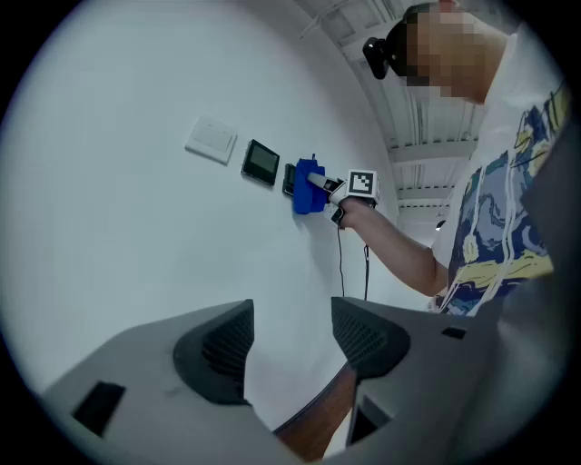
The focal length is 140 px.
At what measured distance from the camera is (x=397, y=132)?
4.491 ft

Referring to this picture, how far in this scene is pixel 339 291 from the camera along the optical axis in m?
0.53

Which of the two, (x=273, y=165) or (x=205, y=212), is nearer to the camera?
(x=205, y=212)

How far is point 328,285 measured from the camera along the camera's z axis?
475 millimetres

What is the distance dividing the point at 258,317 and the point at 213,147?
1.236 feet

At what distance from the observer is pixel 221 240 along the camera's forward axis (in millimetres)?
240

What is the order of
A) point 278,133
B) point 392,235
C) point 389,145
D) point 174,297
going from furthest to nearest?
1. point 389,145
2. point 278,133
3. point 392,235
4. point 174,297

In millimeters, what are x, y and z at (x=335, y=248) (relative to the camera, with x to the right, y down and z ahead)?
(170, 62, 508)

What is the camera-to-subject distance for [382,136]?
1532mm

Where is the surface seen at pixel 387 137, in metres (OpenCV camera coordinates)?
(1.411, -1.392, 1.526)

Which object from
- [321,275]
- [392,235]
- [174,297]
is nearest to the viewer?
[174,297]

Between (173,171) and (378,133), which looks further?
(378,133)

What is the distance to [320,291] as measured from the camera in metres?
0.45

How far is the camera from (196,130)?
19.0 centimetres

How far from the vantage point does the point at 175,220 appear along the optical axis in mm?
187

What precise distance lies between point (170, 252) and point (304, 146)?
458mm

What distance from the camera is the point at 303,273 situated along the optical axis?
0.39 m

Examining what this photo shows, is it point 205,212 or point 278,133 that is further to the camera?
point 278,133

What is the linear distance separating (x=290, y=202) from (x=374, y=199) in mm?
210

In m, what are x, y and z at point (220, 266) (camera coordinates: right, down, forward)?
(-0.134, 0.065, 0.238)

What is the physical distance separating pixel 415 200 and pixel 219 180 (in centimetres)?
231.1

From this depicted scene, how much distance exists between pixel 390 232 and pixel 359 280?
1.681 ft

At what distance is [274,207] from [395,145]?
238.8cm
